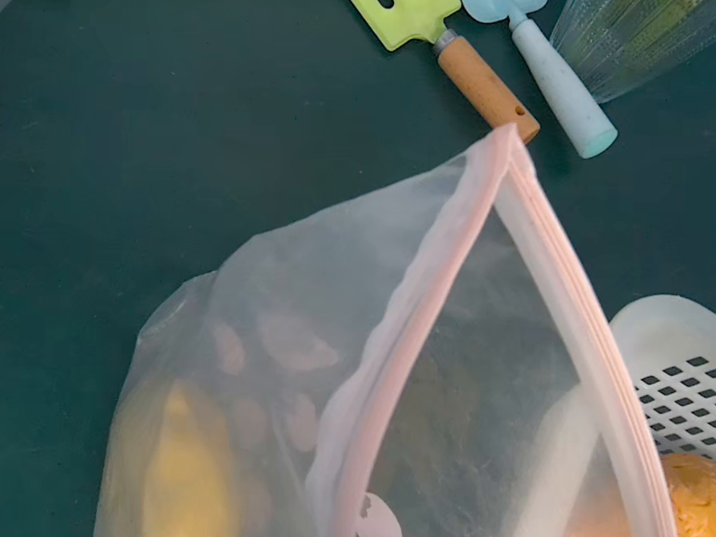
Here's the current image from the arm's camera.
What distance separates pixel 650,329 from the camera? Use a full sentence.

Measured from the camera, pixel 650,329 is 23.1 centimetres away.

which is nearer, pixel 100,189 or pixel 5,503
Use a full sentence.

Of pixel 100,189 and pixel 5,503, the one in front from the camera's view is pixel 5,503.

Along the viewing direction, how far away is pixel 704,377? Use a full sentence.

By my estimate, pixel 704,377 is 24.4 centimetres from the camera.

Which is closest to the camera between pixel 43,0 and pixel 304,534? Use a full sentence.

Of the two, pixel 43,0 and pixel 304,534, the one nearest the camera is pixel 304,534.

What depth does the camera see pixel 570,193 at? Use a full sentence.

The camera sees pixel 570,193 at a depth of 35.9 centimetres.

